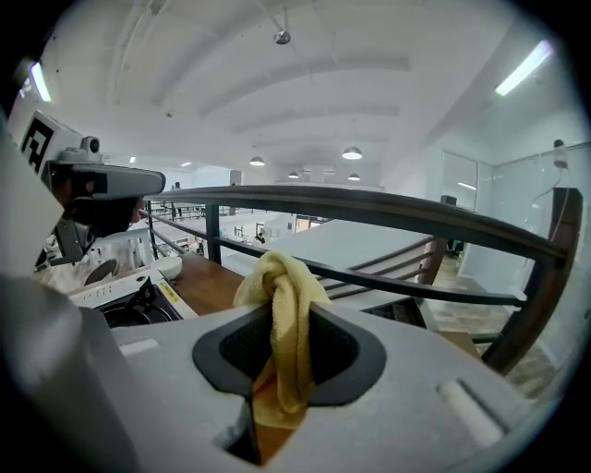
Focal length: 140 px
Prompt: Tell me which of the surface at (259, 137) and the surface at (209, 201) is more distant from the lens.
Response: The surface at (259, 137) is deeper.

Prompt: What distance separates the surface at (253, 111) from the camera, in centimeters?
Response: I'd estimate 316 cm.

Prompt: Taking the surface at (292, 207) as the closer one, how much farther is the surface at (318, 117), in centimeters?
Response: Just about 290 cm.

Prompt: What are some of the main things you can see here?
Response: A cloth in a gripper, a railing, ceiling lights, a wooden surface, dishes

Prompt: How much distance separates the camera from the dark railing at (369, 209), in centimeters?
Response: I'd estimate 29 cm.

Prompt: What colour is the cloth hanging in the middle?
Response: The cloth is yellow.

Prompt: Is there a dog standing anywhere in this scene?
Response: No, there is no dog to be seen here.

